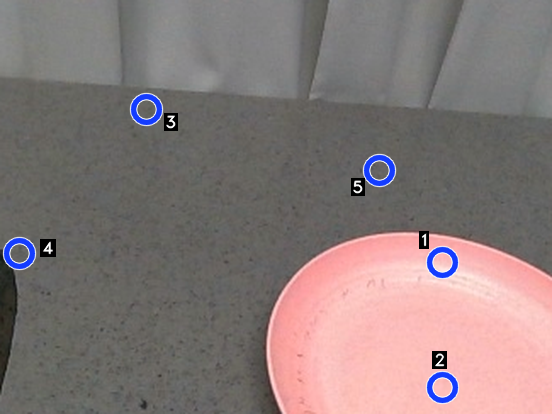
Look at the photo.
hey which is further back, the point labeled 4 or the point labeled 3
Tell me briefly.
The point labeled 3.
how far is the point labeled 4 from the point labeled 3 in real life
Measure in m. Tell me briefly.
About 0.232 metres, straight-line.
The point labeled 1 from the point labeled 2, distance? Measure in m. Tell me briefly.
0.102 metres or so.
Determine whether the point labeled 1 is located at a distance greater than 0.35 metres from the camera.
Yes.
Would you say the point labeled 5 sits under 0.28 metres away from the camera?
No.
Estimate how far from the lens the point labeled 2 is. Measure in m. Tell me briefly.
Looks like 0.429 metres.
